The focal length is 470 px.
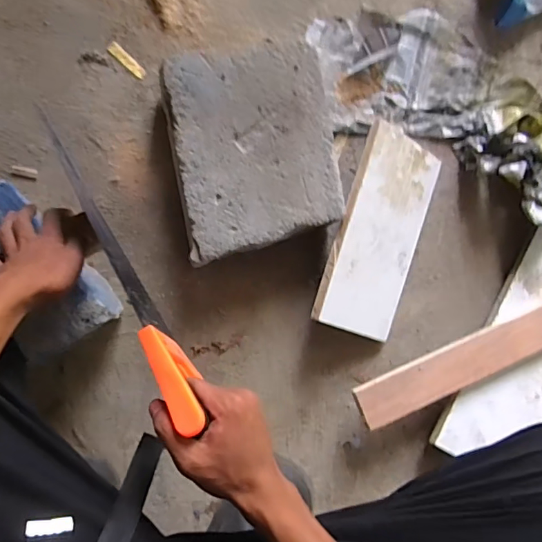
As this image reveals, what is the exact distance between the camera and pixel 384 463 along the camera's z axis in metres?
0.702

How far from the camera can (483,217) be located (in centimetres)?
74.5

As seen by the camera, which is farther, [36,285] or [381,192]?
[381,192]

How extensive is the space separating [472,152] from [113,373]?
0.592m

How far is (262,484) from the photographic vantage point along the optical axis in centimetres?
36.7

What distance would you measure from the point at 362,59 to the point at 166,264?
1.283 feet

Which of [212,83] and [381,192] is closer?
[212,83]

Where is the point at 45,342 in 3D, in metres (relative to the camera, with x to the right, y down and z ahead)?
(-0.285, 0.091, 0.574)

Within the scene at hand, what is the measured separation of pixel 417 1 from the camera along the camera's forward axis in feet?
2.343

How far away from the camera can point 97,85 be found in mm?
624

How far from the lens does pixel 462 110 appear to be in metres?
0.721

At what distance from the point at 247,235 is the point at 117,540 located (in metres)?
0.361

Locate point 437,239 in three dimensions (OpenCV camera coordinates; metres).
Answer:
(0.241, -0.045, 0.724)

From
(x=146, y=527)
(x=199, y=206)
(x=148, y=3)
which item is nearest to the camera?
(x=146, y=527)

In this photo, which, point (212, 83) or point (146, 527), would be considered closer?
point (146, 527)

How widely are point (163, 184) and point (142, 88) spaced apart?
129 mm

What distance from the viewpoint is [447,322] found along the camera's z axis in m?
0.720

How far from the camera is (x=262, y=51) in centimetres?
59.5

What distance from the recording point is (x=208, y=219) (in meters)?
0.581

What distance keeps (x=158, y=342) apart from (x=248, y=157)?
29.5 cm

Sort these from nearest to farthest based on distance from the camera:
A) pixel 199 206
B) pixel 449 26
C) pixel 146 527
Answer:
pixel 146 527, pixel 199 206, pixel 449 26

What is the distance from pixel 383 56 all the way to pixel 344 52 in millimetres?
54

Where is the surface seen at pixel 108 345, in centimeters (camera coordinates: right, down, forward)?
(-21.9, 10.1, 61.7)
